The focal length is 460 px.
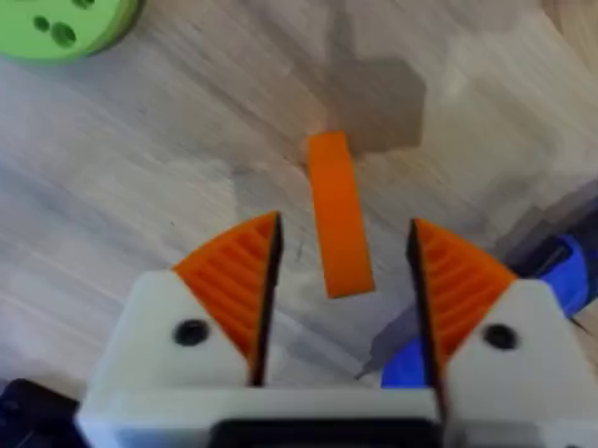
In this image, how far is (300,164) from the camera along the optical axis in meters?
0.252

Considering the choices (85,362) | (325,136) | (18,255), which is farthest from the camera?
(85,362)

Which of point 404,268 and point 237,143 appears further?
point 404,268

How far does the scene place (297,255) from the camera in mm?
281

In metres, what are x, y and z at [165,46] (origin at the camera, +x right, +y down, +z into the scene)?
(-0.064, -0.085, 0.224)

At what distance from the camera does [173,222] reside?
27.0 cm

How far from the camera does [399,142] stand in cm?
24.5

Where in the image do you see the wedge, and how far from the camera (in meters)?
[336, 213], 0.190 meters

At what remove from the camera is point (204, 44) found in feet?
0.731

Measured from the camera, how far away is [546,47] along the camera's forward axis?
0.220 meters

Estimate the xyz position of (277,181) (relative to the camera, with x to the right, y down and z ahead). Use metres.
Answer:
(-0.012, -0.024, 0.257)

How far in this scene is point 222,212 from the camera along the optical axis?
0.267 m

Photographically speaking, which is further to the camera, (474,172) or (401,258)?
(401,258)

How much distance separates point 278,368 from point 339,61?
214mm

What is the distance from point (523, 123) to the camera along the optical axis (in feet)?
0.786

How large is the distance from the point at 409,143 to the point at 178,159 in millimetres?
125

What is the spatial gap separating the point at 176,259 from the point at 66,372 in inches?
4.93

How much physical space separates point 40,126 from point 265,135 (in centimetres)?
11.4
